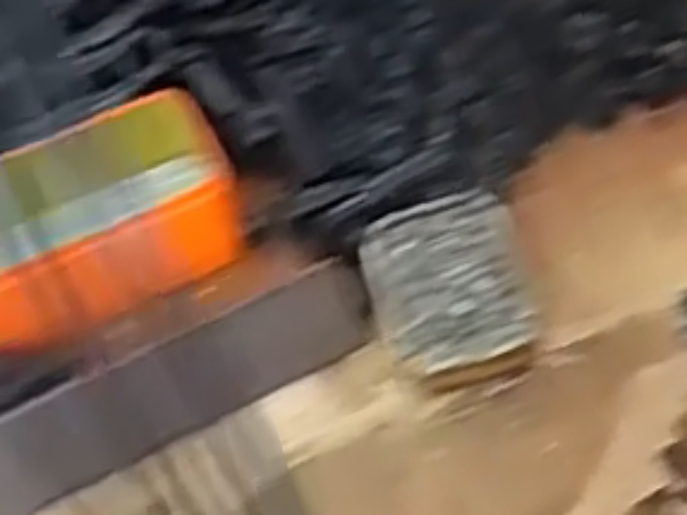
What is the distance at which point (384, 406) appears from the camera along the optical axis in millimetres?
547

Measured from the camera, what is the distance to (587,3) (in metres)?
0.629

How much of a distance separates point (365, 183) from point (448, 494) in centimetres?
15.5

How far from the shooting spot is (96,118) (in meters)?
0.617

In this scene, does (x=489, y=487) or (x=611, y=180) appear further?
(x=611, y=180)

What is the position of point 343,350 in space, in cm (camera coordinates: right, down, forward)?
(0.0, 3.9, 56.5)

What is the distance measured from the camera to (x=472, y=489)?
0.510 m

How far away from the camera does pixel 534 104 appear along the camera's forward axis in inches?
24.85

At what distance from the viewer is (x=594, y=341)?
54.1 centimetres

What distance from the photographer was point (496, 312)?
1.792ft

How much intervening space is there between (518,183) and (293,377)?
13.9 centimetres

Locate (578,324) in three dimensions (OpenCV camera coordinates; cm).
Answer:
(9.7, 2.8, 55.0)

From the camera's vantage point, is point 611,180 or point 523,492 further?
point 611,180

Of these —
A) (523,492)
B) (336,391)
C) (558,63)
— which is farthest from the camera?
(558,63)

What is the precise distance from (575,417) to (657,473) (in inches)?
1.58

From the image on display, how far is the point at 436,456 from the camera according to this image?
52.2 cm

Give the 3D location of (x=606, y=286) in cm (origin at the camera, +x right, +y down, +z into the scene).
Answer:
(11.1, 1.2, 56.1)

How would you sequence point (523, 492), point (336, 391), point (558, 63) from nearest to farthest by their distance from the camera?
point (523, 492)
point (336, 391)
point (558, 63)

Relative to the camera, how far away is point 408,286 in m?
0.570

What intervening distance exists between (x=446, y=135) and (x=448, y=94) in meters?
0.028

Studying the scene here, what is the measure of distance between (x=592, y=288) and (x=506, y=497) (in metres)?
0.106

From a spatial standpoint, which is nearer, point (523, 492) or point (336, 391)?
point (523, 492)

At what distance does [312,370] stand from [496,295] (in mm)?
82
